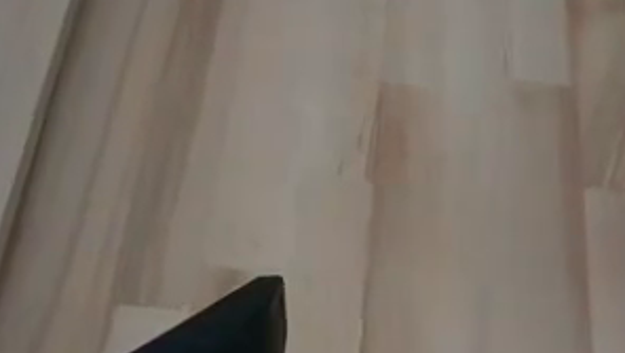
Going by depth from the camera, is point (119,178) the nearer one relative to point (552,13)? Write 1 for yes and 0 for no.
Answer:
1
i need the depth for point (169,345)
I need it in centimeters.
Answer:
8.1 centimeters.
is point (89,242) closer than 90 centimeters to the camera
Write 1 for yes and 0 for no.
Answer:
1
